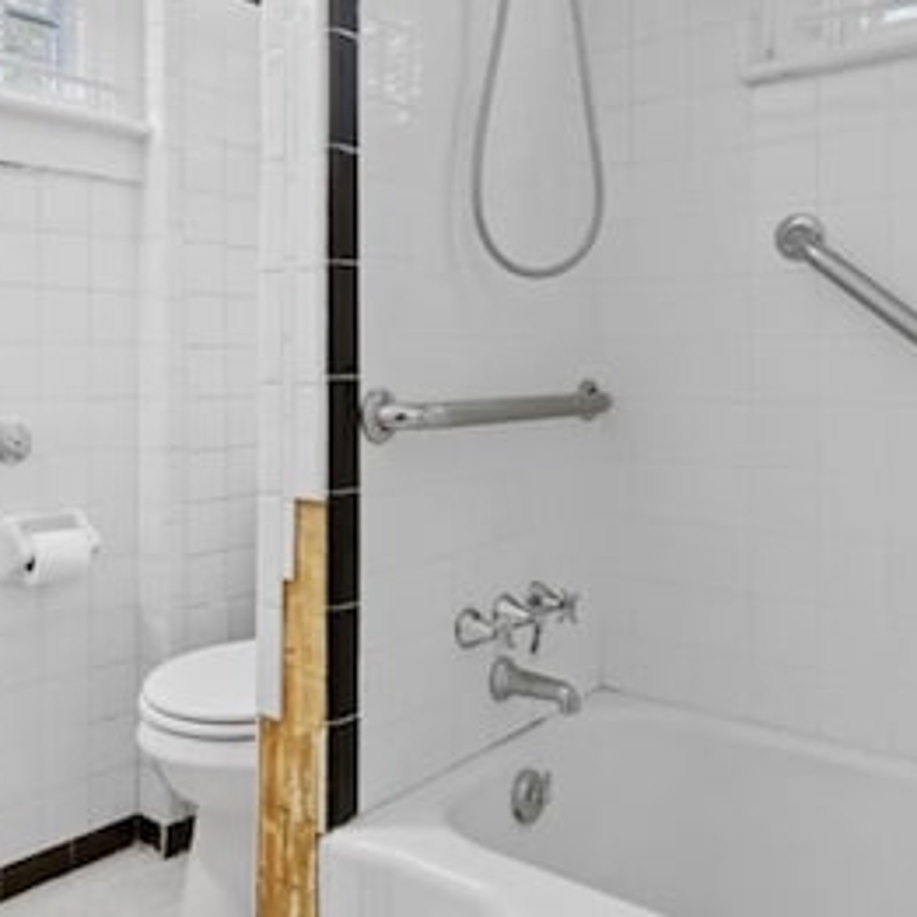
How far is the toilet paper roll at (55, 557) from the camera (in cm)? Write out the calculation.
Opposite edges: (25, 557), (95, 557)
True size ~ 12.8 cm
Size in the image = 95 - 25 = 70 px
Focal length ~ 1040 px
Depth = focal length * true size / size in the image = 1040 * 12.8 / 70 = 190.2 cm
